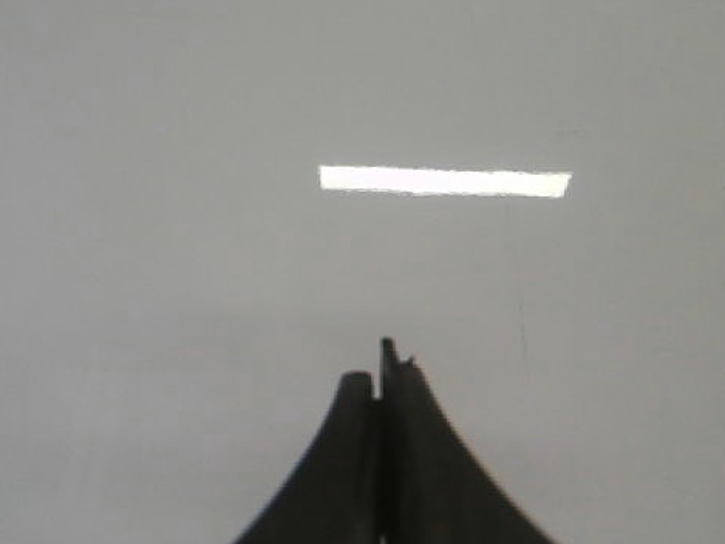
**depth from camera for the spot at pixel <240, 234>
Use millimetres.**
351 mm.

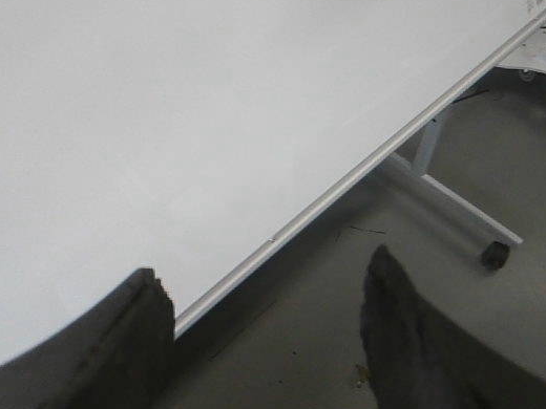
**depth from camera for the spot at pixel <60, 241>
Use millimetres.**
399 mm.

